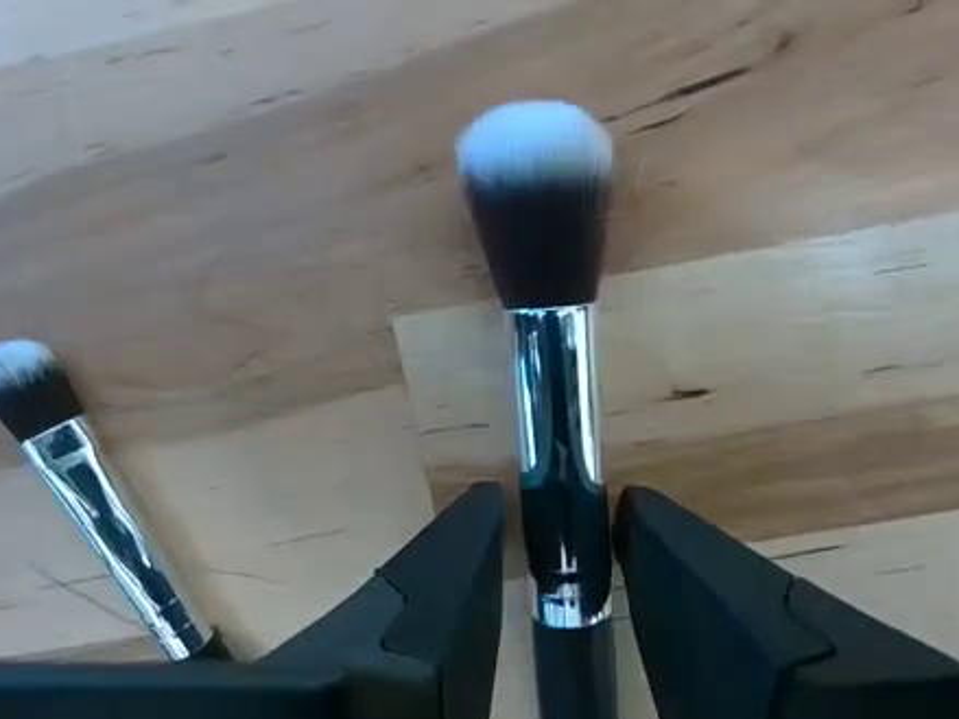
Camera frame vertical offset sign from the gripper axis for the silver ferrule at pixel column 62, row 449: up
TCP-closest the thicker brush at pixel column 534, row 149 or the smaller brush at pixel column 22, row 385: the thicker brush
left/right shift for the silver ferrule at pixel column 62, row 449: left 7.5 centimetres
